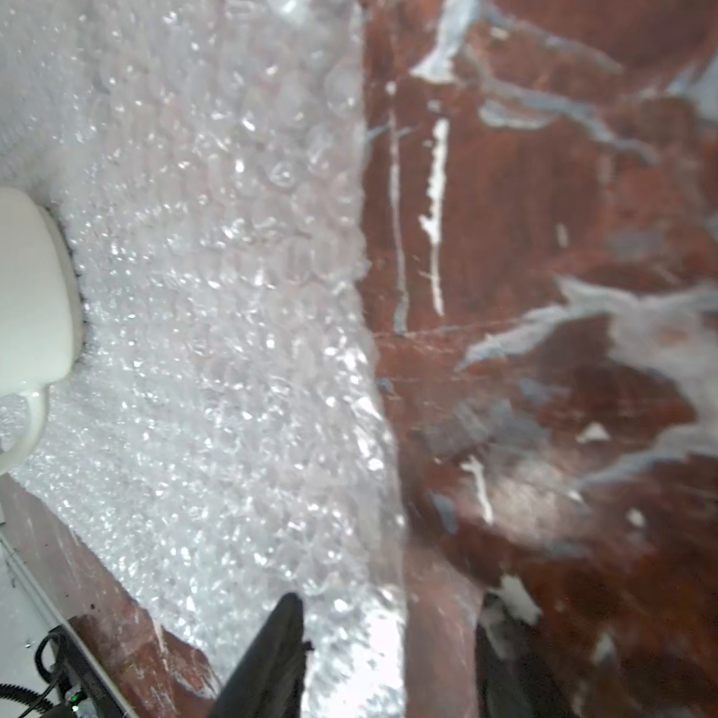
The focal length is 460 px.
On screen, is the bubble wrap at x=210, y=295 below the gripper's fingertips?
No.
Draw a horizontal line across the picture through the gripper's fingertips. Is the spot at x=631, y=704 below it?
Yes.
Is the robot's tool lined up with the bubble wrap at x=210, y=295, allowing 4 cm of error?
no
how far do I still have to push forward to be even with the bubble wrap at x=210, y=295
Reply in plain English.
In the pointing direction, the distance still to close between the jaws and the bubble wrap at x=210, y=295 is 6 cm.
